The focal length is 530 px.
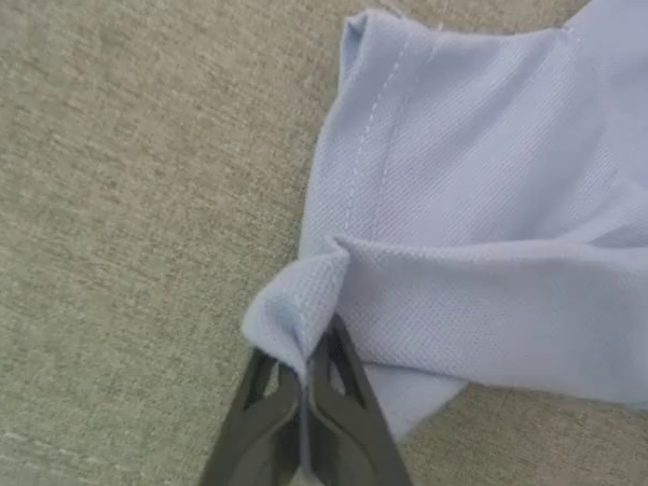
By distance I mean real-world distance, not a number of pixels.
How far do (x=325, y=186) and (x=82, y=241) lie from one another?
0.182ft

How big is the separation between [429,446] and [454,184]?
71 mm

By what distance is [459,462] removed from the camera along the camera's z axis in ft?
0.48

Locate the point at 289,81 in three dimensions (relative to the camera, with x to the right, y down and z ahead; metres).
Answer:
(-0.009, -0.039, 0.129)

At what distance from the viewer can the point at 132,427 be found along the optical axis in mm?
123

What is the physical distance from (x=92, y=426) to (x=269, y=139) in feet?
0.26

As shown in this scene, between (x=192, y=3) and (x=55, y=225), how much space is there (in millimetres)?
59

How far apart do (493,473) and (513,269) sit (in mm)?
68

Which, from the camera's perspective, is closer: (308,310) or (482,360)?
(308,310)

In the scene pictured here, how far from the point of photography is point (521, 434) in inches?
5.97

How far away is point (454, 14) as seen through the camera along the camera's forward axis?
0.473ft

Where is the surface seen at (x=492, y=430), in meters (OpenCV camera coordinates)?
(0.047, 0.053, 0.149)

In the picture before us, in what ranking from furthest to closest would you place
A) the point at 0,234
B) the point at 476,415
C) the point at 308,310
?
the point at 476,415 → the point at 0,234 → the point at 308,310

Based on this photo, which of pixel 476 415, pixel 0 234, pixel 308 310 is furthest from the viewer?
pixel 476 415

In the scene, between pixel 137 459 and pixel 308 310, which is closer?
pixel 308 310

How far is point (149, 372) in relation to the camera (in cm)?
12.2

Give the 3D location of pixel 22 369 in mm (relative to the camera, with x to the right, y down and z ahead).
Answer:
(-66, 28, 115)

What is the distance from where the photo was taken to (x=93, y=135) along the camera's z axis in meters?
0.12

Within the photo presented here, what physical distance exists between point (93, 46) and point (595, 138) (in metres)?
0.13

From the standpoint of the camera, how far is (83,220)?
4.56 inches

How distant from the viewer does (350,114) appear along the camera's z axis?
12.7cm

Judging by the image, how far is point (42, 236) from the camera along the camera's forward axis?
0.373ft

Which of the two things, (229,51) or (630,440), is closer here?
(229,51)
